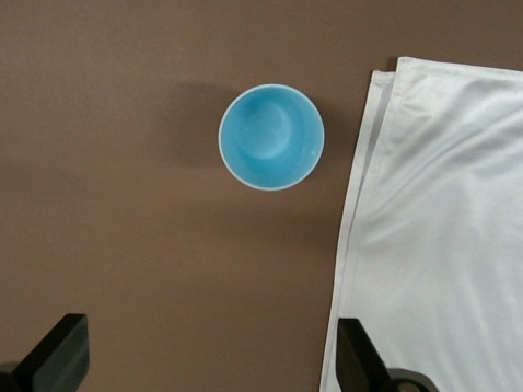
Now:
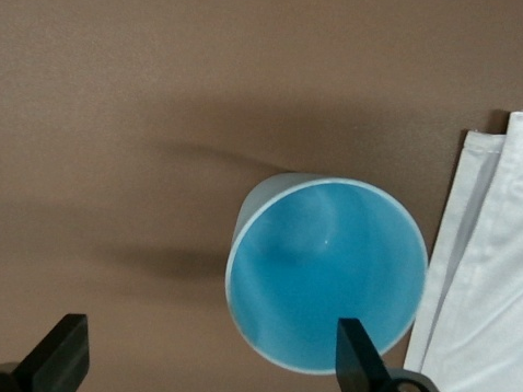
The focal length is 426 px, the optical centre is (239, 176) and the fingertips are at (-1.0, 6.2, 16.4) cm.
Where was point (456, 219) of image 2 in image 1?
[369, 127]
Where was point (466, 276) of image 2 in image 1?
[377, 163]
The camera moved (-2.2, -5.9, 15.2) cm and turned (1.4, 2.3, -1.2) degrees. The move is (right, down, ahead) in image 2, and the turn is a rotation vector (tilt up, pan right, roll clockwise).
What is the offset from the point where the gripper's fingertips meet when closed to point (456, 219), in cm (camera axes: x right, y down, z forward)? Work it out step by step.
Match in image 1: (369, 127)
Lens distortion: small
Corrected for the turn = (369, 127) rotated by (-1.4, -2.3, 1.2) degrees = (351, 141)
Disparity in x = 351 - 456 = -105 px
Pixels from centre = 351 - 239 = 112 px
Depth = (focal length * move right - pixels from centre * move ahead) / disparity = (426 * (-2.2) - 112 * 15.2) / (-105) = (-937.2 - 1702.4) / (-105) = -2639.6 / (-105) = 25.1 cm
Right of the camera = (x - centre x) * depth / focal length = (456 - 239) * 25.1 / 426 = 12.8 cm
Down from the camera = (y - centre y) * depth / focal length = (219 - 176) * 25.1 / 426 = 2.5 cm
Offset = (right, down, depth) - fingertips = (12.8, 2.5, 25.1) - (-1.0, 6.2, 16.4) = (13.8, -3.7, 8.7) cm
Between the fingers? no
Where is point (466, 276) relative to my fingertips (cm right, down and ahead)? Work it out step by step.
Match in image 1: (377, 163)
Lens distortion: small
Corrected for the turn = (377, 163) rotated by (-1.4, -2.3, 1.2) degrees = (358, 176)
Disparity in x = 358 - 466 = -108 px
Pixels from centre = 358 - 239 = 119 px
Depth = (focal length * move right - pixels from centre * move ahead) / disparity = (426 * (-2.2) - 119 * 15.2) / (-108) = (-937.2 - 1808.8) / (-108) = -2746 / (-108) = 25.4 cm
Right of the camera = (x - centre x) * depth / focal length = (466 - 239) * 25.4 / 426 = 13.5 cm
Down from the camera = (y - centre y) * depth / focal length = (276 - 176) * 25.4 / 426 = 6.0 cm
Offset = (right, down, depth) - fingertips = (13.5, 6.0, 25.4) - (-1.0, 6.2, 16.4) = (14.5, -0.2, 9.0) cm
Between the fingers? no
